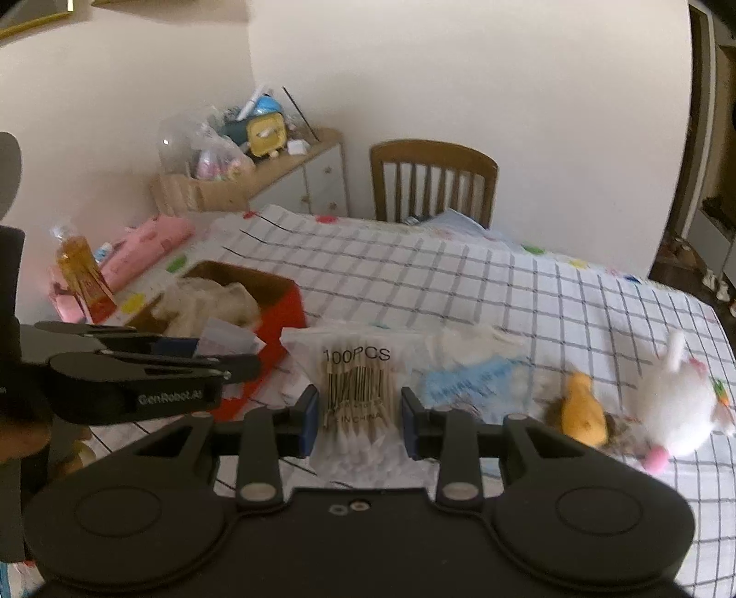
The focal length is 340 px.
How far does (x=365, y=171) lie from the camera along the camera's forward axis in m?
1.231

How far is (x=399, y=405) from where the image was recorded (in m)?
0.132

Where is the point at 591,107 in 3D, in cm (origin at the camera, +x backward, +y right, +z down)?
(-77.1, 75.0, -67.2)

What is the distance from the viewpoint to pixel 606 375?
320 millimetres

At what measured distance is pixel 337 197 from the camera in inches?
47.90

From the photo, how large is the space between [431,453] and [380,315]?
339 millimetres

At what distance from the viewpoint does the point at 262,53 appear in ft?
3.292

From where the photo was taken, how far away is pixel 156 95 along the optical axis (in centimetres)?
71.4

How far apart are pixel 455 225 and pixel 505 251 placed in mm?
521

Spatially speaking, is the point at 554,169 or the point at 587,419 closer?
the point at 587,419

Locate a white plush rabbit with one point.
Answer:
(676, 410)

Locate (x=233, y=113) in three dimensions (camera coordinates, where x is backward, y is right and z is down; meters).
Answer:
(-0.991, -0.441, -0.699)

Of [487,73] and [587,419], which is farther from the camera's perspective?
[487,73]

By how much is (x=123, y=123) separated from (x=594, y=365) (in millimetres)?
1123

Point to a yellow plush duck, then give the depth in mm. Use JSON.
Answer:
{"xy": [584, 414], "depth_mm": 243}

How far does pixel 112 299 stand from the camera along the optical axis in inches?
18.94

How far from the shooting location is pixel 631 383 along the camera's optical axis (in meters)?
0.305

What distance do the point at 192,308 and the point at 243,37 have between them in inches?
47.68

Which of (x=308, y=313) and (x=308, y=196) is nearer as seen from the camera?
(x=308, y=313)

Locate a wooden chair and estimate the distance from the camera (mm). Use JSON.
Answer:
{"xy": [433, 184], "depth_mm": 1128}
